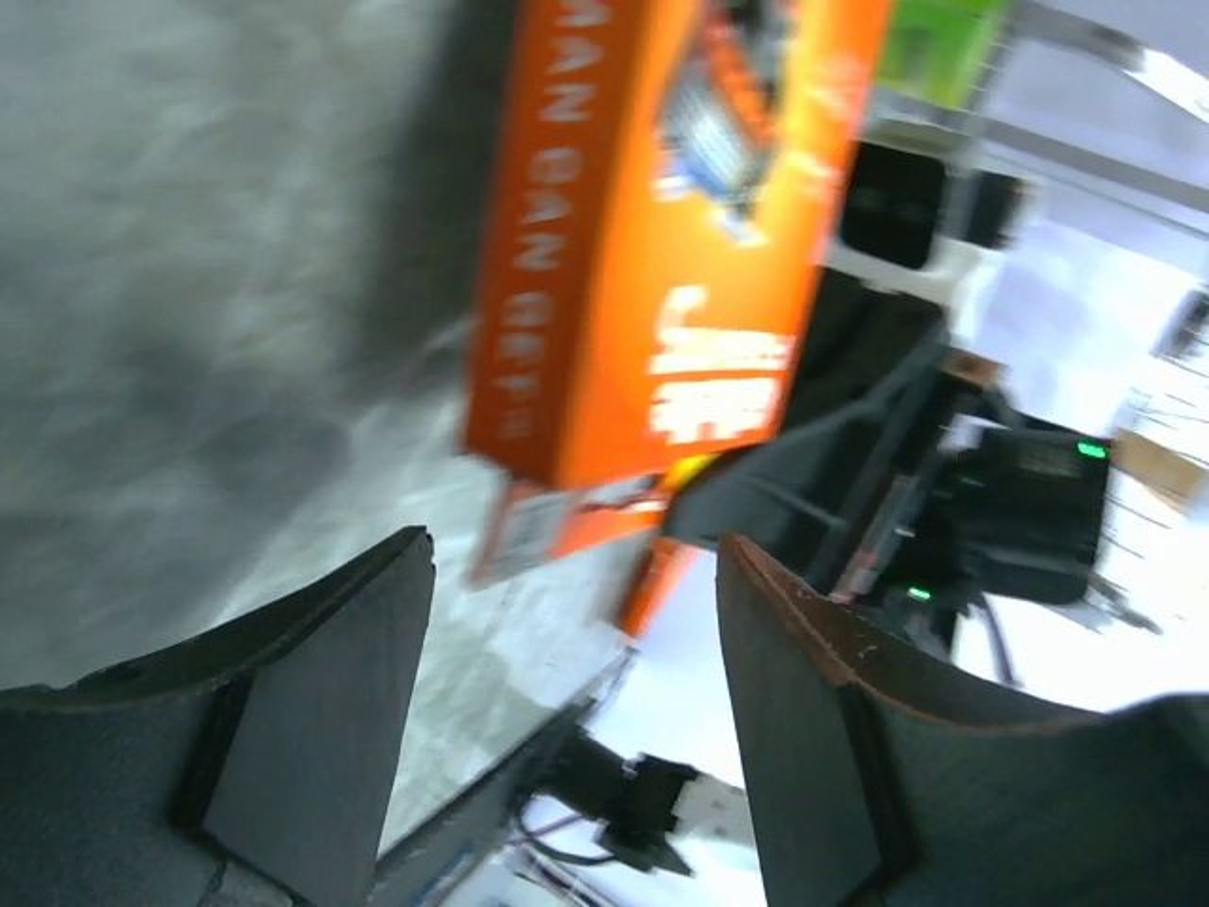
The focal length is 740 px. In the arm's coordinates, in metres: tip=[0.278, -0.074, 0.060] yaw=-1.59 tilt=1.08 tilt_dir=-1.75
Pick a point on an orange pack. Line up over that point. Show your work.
Orange pack: at (677, 146)
Going straight down, the gripper lands at: (548, 533)
Gap right in the picture ≈ 0.046 m
Gap up in the picture ≈ 0.062 m
Picture right, in the arm's axes = (cos(yaw), sin(yaw)) = (cos(-1.59), sin(-1.59)) = (-0.019, -1.000)
Picture up, in the arm's axes = (-sin(yaw), cos(yaw)) = (1.000, -0.019)
Move = gap right × picture right + gap up × picture up = 0.046 × (-0.019, -1.000) + 0.062 × (1.000, -0.019) = (0.061, -0.047) m
New position = tip + move = (0.278, -0.074) + (0.061, -0.047) = (0.339, -0.121) m
Distance to move = √(0.061² + (-0.047)²) = 0.077 m
Lined up before moving (within 0.02 m)? 0.077 ≥ 0.02, so no
